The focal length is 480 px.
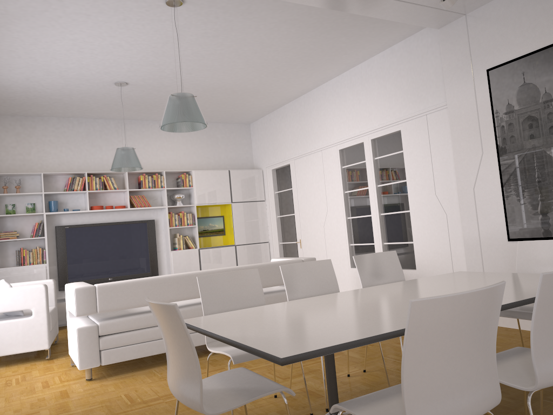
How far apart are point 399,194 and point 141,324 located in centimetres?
371

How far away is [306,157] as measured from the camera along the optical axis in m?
8.30

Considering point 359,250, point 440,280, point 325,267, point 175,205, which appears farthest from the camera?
point 175,205

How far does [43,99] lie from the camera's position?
7.27 meters

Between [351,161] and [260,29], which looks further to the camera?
[351,161]

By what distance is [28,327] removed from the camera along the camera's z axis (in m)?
5.24

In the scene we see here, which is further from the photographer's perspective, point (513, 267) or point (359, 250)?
point (359, 250)

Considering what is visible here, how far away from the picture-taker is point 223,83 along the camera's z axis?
7277 mm

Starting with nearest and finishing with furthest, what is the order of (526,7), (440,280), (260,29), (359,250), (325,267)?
(440,280)
(325,267)
(526,7)
(260,29)
(359,250)

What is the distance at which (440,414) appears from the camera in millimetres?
1603

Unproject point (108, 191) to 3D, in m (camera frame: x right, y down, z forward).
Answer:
(-2.88, -0.11, 8.21)

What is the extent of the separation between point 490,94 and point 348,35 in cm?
187

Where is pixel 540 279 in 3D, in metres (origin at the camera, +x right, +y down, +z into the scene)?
(1.04, 0.32, 1.88)

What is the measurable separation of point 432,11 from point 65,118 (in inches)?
248

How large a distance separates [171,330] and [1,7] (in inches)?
156

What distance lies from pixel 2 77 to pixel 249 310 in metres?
5.24

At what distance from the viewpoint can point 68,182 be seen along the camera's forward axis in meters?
7.97

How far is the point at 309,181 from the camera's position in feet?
27.1

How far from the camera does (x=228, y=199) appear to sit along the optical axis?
9.26m

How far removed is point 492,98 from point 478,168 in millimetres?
743

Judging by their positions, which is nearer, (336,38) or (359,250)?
(336,38)

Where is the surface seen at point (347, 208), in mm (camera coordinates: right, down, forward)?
(1102, 177, 7433)

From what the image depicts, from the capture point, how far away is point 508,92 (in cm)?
475
